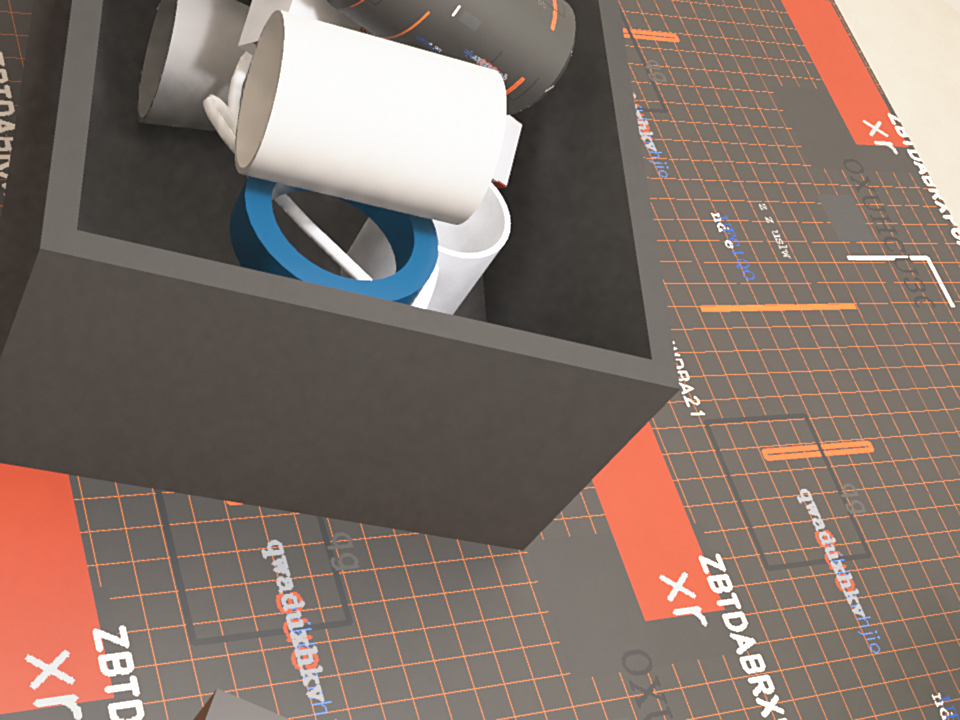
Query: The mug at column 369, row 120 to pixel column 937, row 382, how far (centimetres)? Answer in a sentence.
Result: The distance is about 54.7 cm.
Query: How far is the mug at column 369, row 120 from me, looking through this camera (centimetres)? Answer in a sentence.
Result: That's 72.3 cm.
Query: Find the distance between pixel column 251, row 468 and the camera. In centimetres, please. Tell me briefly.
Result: 77.7 cm from the camera.
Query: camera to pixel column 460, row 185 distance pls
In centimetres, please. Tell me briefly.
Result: Looks like 74.9 cm.
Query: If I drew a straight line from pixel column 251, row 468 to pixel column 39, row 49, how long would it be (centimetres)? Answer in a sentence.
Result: My estimate is 25.3 cm.
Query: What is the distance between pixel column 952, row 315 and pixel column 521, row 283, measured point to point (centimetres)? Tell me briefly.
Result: Approximately 40.8 cm.
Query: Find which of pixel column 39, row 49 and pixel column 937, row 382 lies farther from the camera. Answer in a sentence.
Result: Pixel column 937, row 382 is further.
